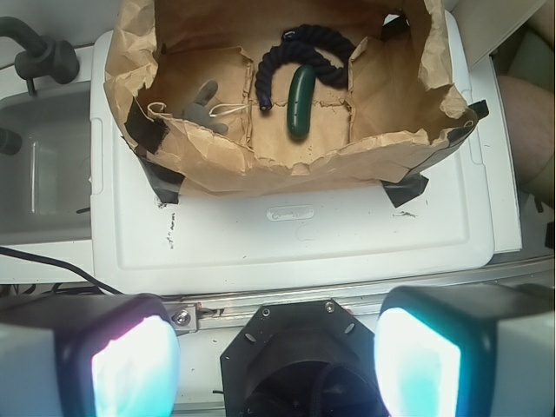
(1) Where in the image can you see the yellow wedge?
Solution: I can't find the yellow wedge in this picture.
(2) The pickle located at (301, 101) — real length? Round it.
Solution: It measures roughly 7 centimeters.
